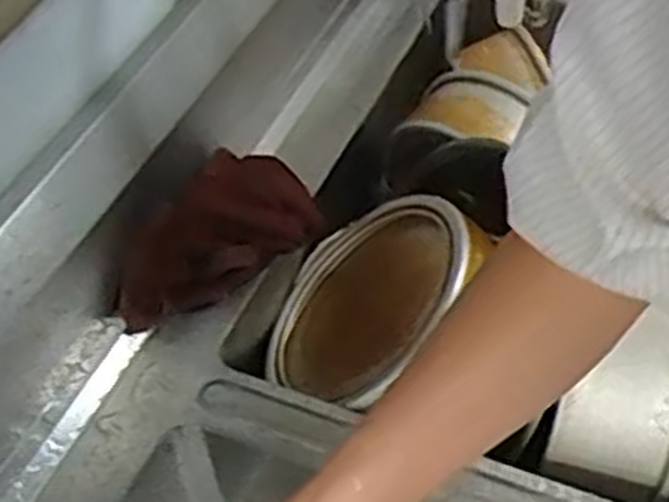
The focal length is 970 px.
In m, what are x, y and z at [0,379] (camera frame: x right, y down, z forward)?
(-0.210, 0.081, 0.601)

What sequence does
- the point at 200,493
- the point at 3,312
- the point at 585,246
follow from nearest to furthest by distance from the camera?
the point at 585,246, the point at 3,312, the point at 200,493

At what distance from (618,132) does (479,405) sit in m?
0.134

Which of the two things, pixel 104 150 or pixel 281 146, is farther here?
pixel 281 146

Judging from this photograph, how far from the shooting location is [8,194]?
0.603 m

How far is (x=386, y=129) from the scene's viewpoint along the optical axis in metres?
0.890

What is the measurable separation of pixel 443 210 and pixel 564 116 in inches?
11.75

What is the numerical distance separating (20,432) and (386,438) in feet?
1.019

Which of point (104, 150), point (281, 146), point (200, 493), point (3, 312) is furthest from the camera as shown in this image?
point (281, 146)

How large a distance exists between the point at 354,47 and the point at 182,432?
1.401 ft

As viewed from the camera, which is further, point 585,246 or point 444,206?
point 444,206

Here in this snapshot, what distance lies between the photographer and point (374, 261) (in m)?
0.756

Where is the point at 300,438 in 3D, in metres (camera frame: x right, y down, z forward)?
(-0.022, 0.125, 0.637)

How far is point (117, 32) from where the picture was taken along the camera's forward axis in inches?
26.47

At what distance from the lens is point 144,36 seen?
0.717 m

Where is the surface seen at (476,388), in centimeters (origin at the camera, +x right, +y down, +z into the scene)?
(6.4, 6.2, 43.3)

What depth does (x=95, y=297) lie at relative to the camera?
67.1cm

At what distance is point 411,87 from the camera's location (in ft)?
2.974

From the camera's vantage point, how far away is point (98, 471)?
0.619 metres

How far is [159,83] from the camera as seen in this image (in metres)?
0.695

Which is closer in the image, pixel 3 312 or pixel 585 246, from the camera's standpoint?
pixel 585 246

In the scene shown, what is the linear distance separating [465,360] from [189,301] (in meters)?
0.314

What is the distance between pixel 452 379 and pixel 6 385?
1.032ft
